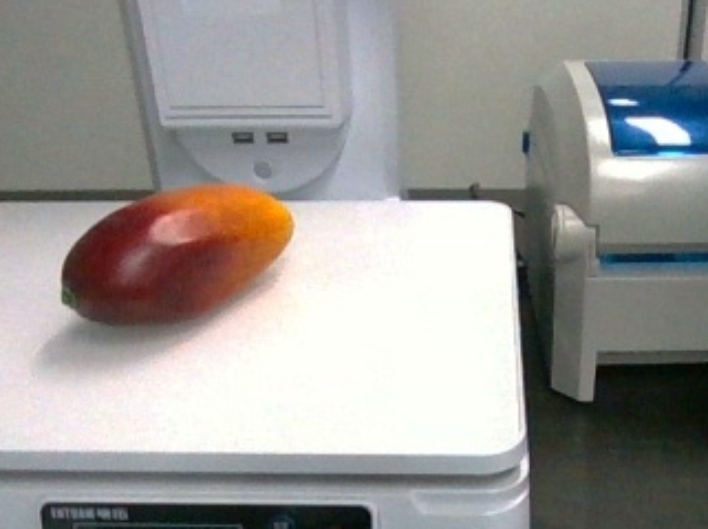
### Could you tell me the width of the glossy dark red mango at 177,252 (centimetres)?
6.0 centimetres

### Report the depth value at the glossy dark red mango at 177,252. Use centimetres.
40.4 centimetres

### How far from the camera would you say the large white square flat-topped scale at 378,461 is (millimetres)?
342 millimetres

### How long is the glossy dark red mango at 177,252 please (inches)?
4.5 inches

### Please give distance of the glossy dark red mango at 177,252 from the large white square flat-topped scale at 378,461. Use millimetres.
146 millimetres

